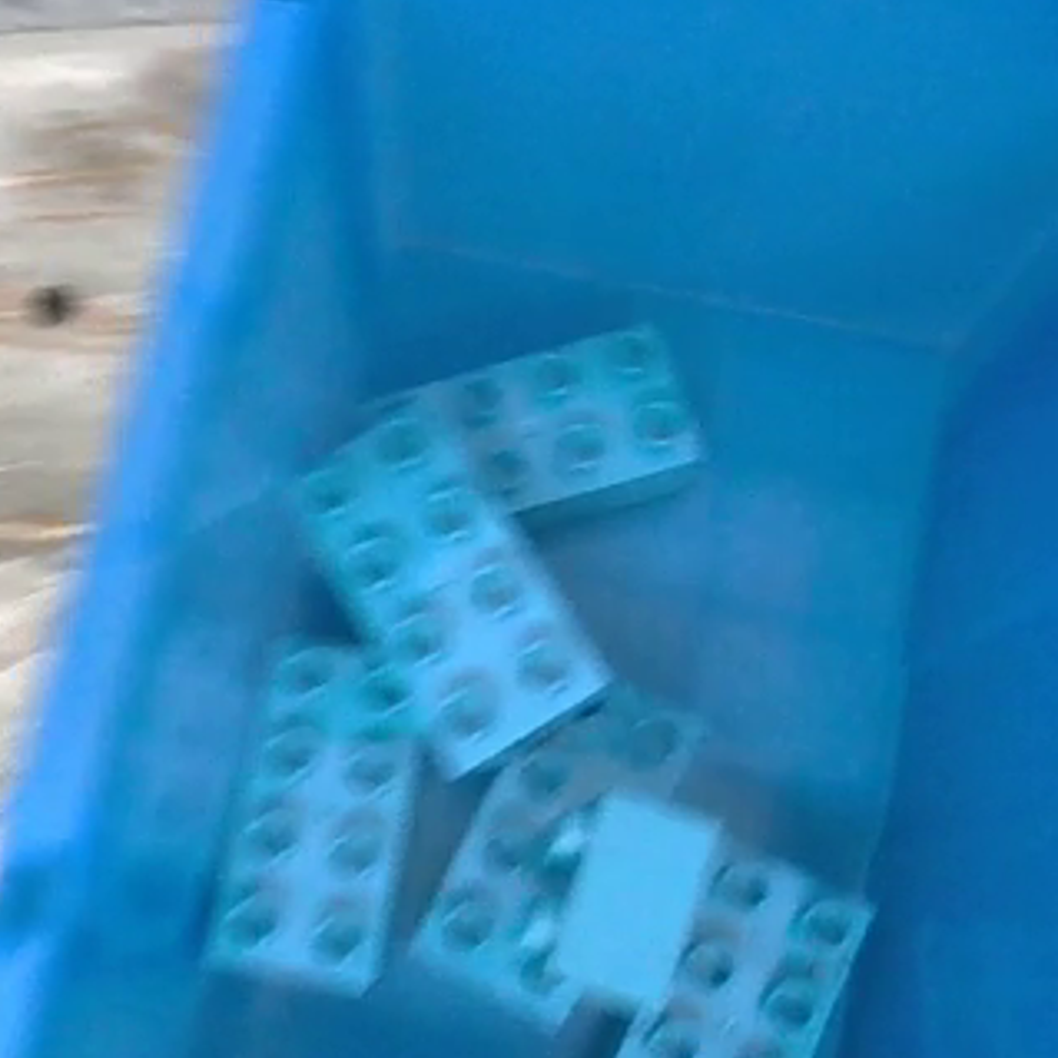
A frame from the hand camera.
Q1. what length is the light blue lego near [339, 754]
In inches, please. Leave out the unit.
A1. 2.5

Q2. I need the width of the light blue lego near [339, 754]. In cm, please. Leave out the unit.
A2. 3.2

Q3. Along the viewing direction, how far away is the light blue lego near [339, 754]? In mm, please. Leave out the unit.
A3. 250

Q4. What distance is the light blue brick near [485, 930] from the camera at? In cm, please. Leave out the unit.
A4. 23.8

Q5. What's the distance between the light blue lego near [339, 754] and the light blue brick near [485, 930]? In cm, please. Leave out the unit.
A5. 4.3

